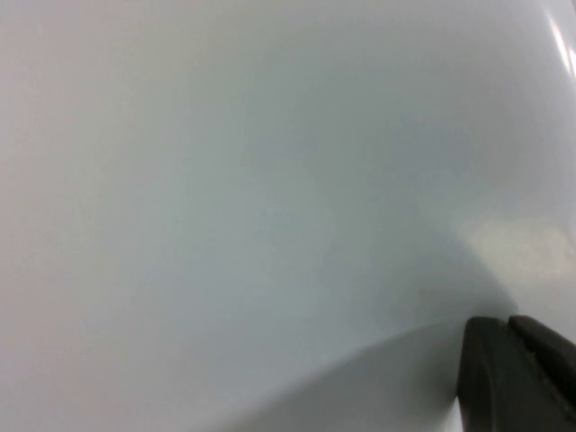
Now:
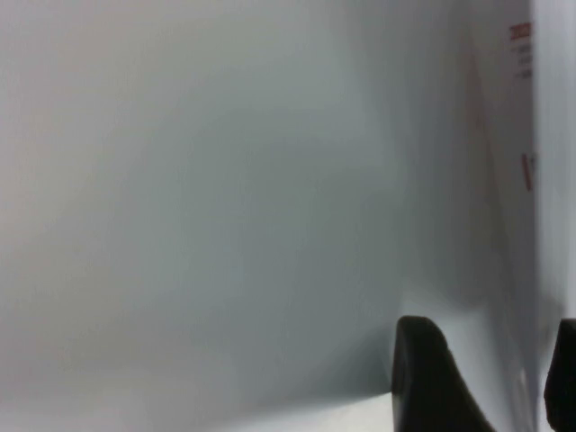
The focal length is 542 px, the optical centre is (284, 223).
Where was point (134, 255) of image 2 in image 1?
[92, 190]
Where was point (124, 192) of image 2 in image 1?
[46, 108]
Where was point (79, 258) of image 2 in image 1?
[16, 216]
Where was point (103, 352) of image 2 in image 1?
[94, 325]
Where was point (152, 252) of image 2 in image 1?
[115, 180]
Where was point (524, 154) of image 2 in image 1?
out of view
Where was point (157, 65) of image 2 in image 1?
out of view
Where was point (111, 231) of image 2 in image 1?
[48, 168]
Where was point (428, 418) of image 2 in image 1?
on the gripper
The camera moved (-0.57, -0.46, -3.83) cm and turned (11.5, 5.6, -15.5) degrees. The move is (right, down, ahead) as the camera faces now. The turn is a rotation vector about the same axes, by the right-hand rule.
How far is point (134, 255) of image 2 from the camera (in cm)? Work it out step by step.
Match in image 1: (92, 190)
Lens distortion: small
Corrected for the turn = (92, 190) rotated by (-11.5, -5.6, 15.5) degrees = (33, 239)
Disparity in x = 33 − 134 = -101 px
Pixels from centre = 33 − 284 = -251 px
Depth = (focal length × move right − pixels from centre × move ahead) ÷ disparity = (542 × (-0.57) − (-251) × (-3.83)) ÷ (-101) = (-308.94 − 961.33) ÷ (-101) = -1270.27 ÷ (-101) = 12.6 cm
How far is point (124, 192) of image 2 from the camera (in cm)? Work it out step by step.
Match in image 1: (46, 108)
Lens distortion: small
Corrected for the turn = (46, 108) rotated by (-11.5, -5.6, 15.5) degrees = (16, 148)
Disparity in x = 16 − 124 = -108 px
Pixels from centre = 16 − 284 = -268 px
Depth = (focal length × move right − pixels from centre × move ahead) ÷ disparity = (542 × (-0.57) − (-268) × (-3.83)) ÷ (-108) = (-308.94 − 1026.44) ÷ (-108) = -1335.38 ÷ (-108) = 12.4 cm
